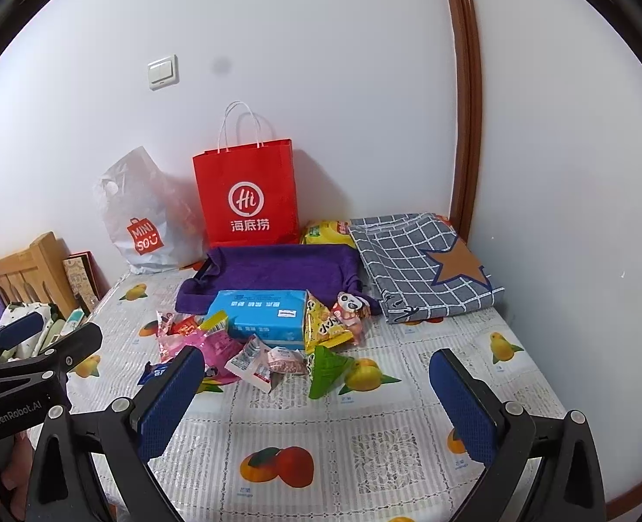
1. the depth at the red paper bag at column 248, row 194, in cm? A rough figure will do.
approximately 58 centimeters
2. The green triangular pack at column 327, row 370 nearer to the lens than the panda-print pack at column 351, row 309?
yes
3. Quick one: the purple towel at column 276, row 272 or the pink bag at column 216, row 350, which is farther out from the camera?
the purple towel
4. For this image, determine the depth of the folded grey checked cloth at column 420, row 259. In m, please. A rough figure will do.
approximately 0.57 meters
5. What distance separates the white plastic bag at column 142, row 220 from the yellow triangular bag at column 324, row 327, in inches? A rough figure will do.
approximately 20 inches
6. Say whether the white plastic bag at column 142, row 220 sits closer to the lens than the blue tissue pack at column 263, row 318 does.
no
